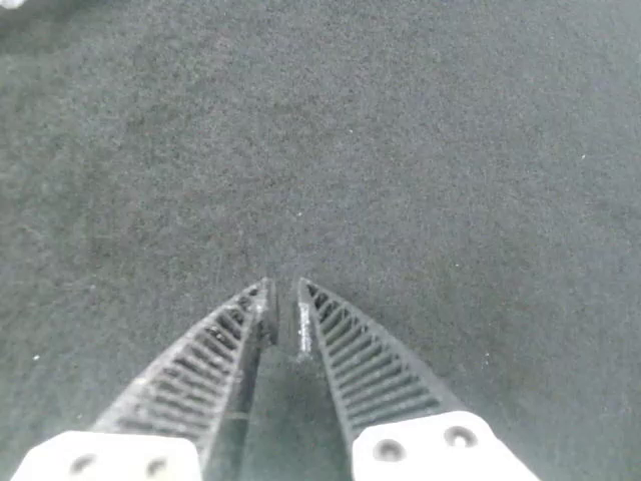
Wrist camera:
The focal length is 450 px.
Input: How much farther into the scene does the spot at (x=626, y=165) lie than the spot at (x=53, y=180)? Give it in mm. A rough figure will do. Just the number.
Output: 73
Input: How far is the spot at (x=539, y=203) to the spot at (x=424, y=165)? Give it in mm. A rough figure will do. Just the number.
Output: 56
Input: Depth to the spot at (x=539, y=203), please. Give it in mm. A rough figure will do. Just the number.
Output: 199
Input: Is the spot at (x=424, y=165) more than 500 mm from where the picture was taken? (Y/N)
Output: N.
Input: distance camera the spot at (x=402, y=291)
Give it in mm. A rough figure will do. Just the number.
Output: 170
